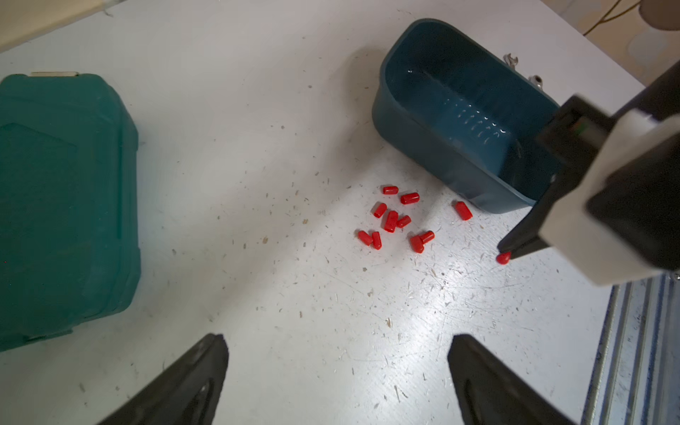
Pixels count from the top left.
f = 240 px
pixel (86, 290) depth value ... 15.8 centimetres
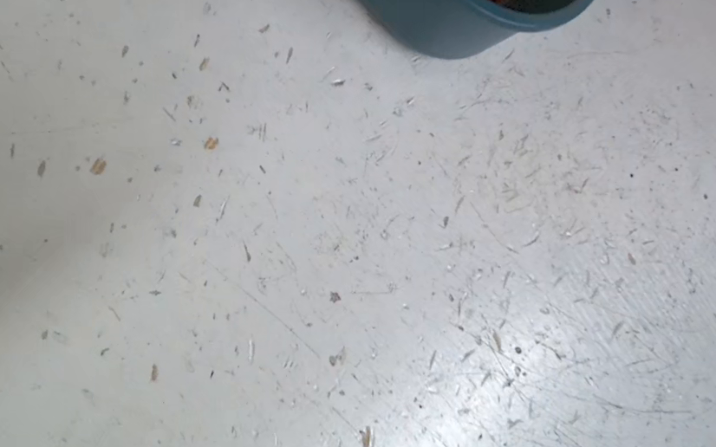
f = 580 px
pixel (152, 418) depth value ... 21.6 centimetres
